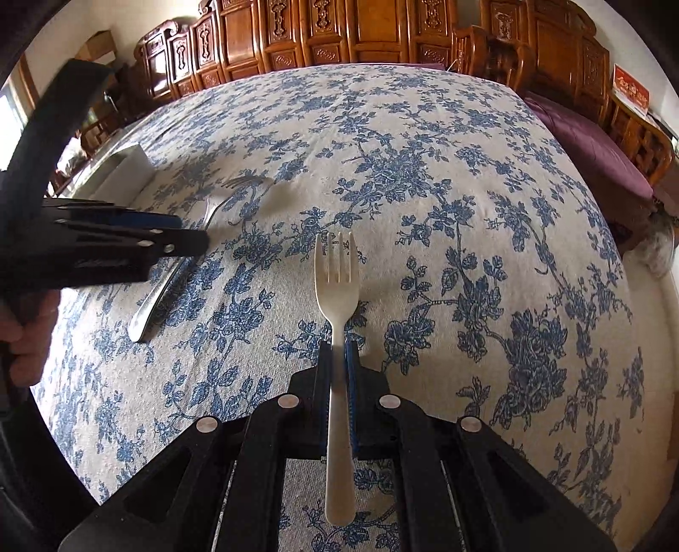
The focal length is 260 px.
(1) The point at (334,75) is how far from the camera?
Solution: 0.395 meters
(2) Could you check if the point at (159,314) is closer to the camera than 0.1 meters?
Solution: no
